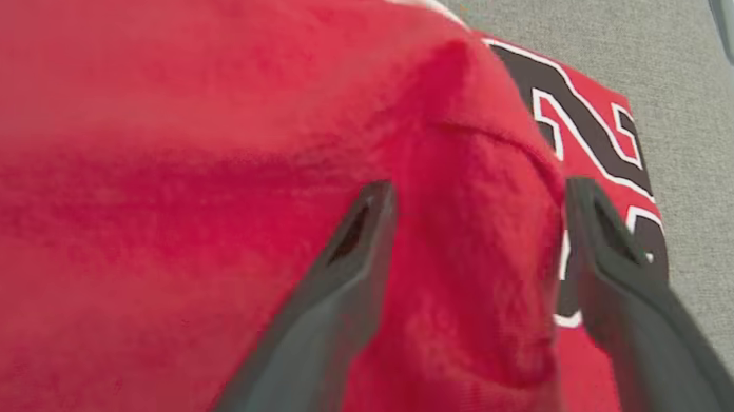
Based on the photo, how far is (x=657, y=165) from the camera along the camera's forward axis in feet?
0.695

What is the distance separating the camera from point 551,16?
0.740 feet

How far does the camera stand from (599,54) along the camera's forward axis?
226 millimetres

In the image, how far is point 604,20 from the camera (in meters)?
0.234

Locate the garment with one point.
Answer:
(101, 197)

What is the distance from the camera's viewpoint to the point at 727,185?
218mm

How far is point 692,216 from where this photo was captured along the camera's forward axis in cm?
20.7

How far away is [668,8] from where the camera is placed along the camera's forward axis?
252 millimetres

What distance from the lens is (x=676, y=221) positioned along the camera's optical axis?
204mm

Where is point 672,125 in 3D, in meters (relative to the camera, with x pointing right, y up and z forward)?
(0.142, 0.037, 0.222)
